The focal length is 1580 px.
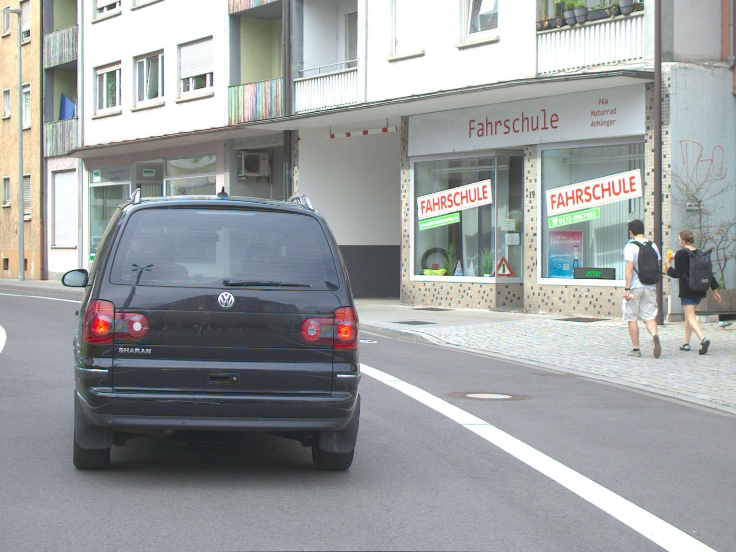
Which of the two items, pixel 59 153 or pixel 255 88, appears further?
pixel 59 153

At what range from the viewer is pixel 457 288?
30.3 metres

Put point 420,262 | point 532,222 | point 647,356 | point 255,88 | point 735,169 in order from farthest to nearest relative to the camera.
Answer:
point 255,88 > point 420,262 > point 532,222 > point 735,169 > point 647,356

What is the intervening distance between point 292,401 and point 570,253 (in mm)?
19233

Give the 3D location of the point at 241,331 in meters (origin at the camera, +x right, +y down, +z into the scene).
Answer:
(-0.70, 0.31, 8.76)

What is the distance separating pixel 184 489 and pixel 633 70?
55.2ft

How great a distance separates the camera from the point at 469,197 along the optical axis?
30.0m

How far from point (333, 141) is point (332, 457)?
2602cm

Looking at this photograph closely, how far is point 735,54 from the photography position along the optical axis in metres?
25.4

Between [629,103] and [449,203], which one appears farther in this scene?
[449,203]

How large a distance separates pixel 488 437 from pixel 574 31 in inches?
645

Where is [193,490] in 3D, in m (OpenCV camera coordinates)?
(-1.00, 1.23, 9.07)

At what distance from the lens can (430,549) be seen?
7576mm

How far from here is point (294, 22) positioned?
126 ft

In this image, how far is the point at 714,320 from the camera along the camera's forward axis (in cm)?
1996

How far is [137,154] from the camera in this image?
44465mm

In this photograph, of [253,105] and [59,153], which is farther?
[59,153]

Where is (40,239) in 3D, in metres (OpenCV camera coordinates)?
(-10.49, -1.15, 50.32)

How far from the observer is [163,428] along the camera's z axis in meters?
8.64

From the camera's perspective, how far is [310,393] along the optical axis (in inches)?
348

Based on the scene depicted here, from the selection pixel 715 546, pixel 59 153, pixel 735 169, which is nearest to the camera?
pixel 715 546

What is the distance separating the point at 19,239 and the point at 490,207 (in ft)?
88.8

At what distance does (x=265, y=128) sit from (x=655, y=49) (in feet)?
46.4
